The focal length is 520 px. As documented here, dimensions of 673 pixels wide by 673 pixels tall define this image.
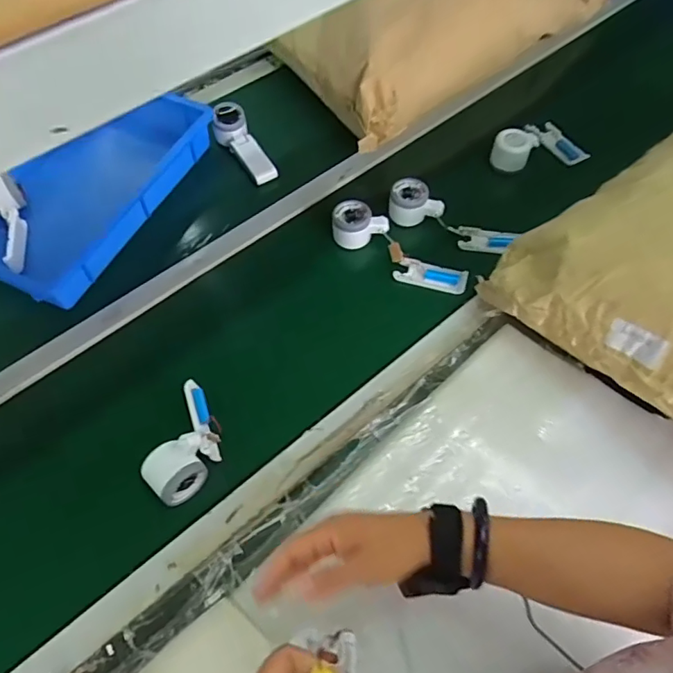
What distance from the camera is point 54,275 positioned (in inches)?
29.74

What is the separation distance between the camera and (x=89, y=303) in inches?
31.90

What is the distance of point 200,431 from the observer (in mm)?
623

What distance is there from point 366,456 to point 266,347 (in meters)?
0.248

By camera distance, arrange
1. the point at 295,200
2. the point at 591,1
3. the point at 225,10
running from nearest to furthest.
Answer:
the point at 225,10 < the point at 295,200 < the point at 591,1

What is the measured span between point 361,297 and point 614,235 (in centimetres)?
33.2

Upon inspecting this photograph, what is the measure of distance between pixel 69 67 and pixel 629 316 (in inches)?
22.49

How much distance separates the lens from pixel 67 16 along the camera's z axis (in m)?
0.188

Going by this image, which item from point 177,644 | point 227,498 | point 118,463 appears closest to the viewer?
point 177,644

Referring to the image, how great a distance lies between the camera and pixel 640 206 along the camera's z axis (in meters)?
0.534

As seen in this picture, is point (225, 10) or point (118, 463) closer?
point (225, 10)

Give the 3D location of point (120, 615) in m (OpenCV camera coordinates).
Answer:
(-0.234, 0.302, 0.560)

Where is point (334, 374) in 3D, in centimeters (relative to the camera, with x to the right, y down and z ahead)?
(-0.3, 5.6, 76.0)

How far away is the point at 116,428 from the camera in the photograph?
30.76 inches

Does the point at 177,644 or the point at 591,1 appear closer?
the point at 177,644

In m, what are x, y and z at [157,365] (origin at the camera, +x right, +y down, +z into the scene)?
(-0.275, 0.045, 0.794)

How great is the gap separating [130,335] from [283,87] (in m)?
0.608

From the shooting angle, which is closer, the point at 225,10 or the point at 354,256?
the point at 225,10

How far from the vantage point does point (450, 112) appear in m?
0.960

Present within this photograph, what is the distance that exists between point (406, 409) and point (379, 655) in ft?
0.899

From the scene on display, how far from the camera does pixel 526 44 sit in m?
1.003

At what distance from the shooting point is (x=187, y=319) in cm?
79.9

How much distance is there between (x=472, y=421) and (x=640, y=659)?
0.364m
